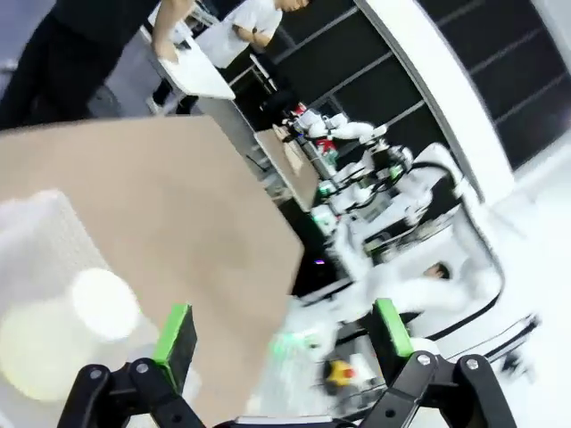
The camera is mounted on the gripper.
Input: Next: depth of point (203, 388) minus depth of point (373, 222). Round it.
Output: -3.0m
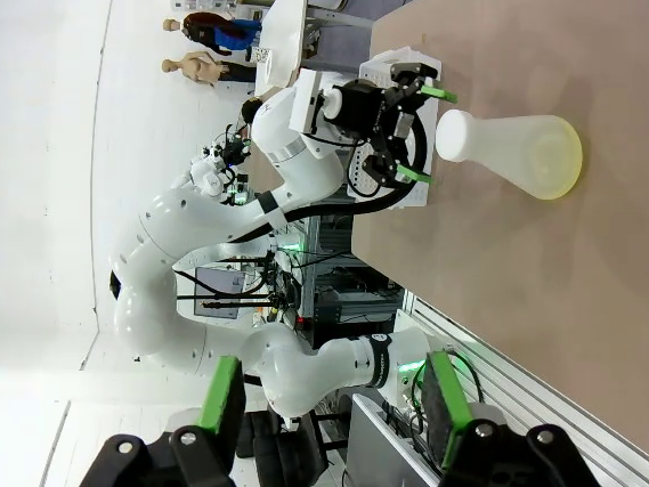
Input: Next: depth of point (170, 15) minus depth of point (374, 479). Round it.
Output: 2.3m
